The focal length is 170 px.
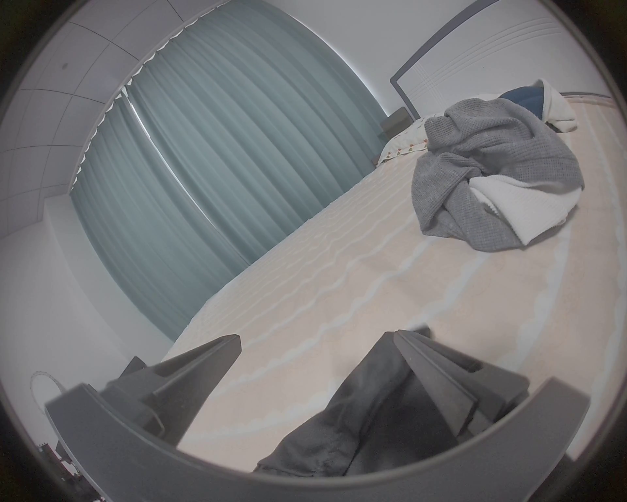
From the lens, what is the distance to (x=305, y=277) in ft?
1.153

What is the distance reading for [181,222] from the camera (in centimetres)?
121.2

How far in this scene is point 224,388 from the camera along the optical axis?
0.201 meters

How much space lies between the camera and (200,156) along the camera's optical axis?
107.0 cm

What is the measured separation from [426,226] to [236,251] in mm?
1379

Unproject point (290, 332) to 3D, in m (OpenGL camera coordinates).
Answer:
(-0.032, -0.118, -0.231)

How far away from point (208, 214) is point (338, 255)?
129.7 cm

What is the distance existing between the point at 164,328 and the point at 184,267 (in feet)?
3.454

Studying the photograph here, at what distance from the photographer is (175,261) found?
131.5cm

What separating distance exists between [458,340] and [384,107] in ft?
5.303

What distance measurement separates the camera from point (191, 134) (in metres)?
1.000

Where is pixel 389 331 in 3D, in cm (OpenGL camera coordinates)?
(6.9, -7.2, -13.6)

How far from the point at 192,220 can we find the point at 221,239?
11.92 inches

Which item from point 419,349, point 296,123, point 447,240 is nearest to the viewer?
point 419,349

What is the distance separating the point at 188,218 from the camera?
1.211 meters

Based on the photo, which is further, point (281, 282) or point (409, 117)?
point (409, 117)

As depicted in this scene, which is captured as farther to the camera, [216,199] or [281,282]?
[216,199]

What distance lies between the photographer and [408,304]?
144 millimetres

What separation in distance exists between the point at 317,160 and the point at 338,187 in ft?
0.840

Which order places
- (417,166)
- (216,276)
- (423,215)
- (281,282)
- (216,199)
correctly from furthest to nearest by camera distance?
1. (216,276)
2. (216,199)
3. (281,282)
4. (417,166)
5. (423,215)

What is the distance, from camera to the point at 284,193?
1.234 meters

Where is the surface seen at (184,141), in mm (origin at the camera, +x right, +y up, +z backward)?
(-1033, 889, -1007)

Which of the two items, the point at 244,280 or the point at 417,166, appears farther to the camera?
the point at 244,280
